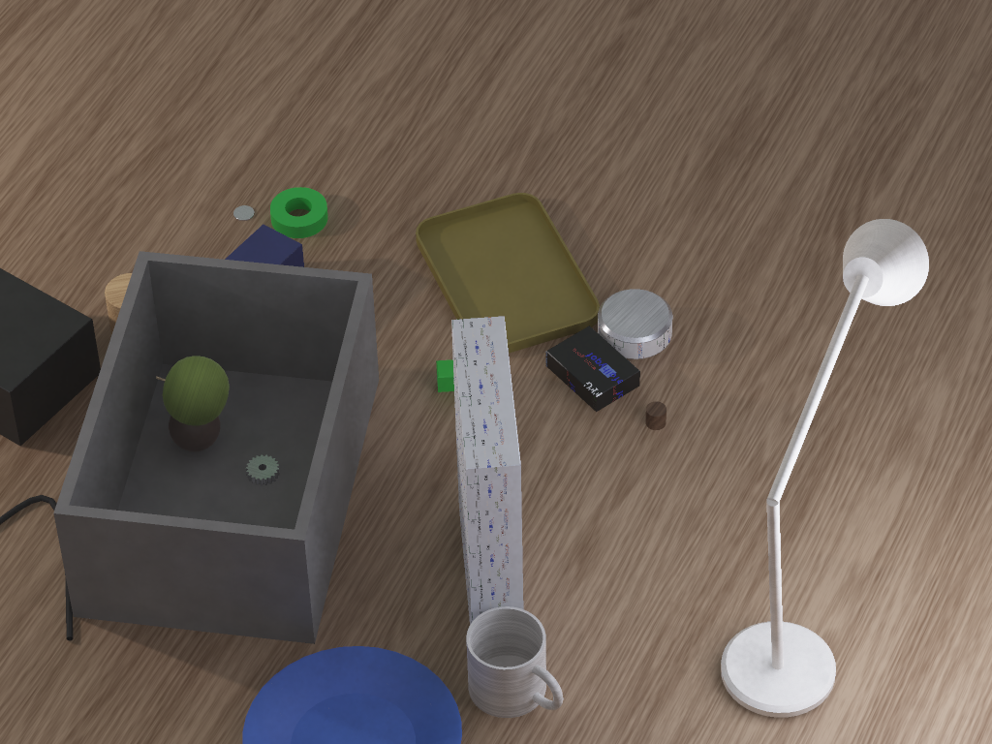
Where along the depth axis is the spot at <985, 174>, counting from the camera? Report lengths in feet. Number only.
Answer:
12.1
Taking depth into account, what's the distance between the gear at pixel <264, 465> and the spot at <329, 383>? Report lengths in feet. Number only.
Answer:
0.5
Where along the depth axis is the can at pixel <635, 323>, counting from the camera? Report lengths in feet. Number only.
Answer:
11.4
What is the Euclidean distance between the block at pixel <445, 375> and the box at pixel <593, 368>? Report lengths in feet. Number only.
Answer:
0.5
Determine the distance from the can at pixel <635, 323> to the spot at <262, 596>. Report lengths in feet. Number only.
Answer:
1.9
does the camera sit more than 20 ft from the spot at <305, 598>
Answer:
nope
